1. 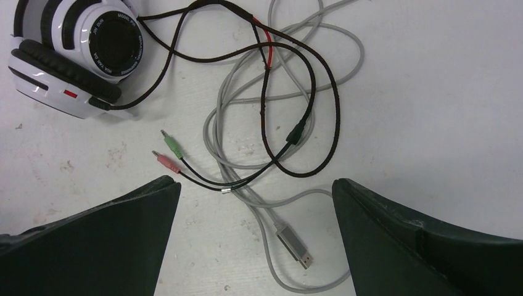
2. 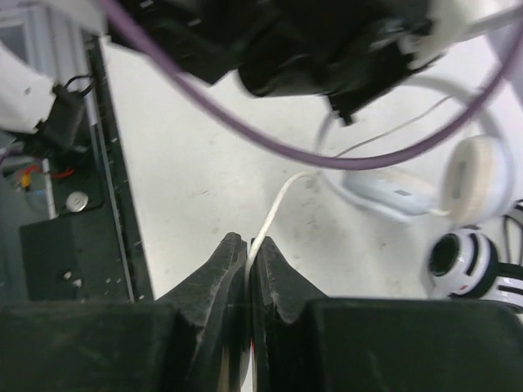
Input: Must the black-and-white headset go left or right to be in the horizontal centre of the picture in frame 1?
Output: right
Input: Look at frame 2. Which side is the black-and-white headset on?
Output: right
